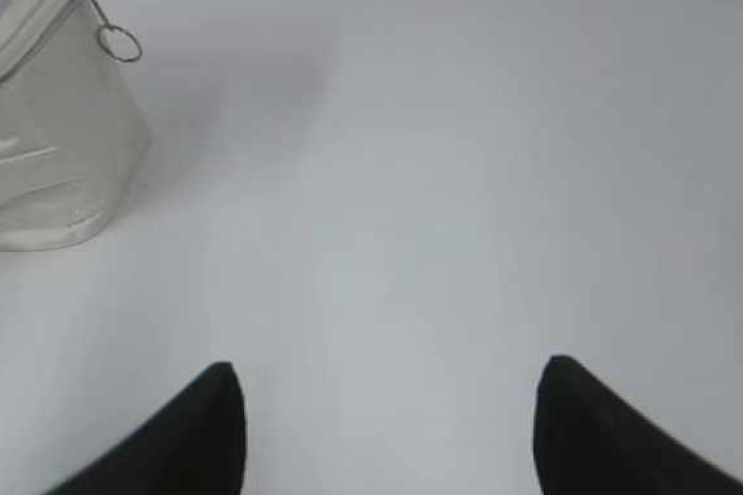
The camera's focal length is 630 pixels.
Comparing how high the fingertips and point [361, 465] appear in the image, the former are higher.
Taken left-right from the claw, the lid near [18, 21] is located 18.1 centimetres to the left.
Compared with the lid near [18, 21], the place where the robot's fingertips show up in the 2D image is lower.
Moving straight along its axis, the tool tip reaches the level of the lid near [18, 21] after 24.7 centimetres.
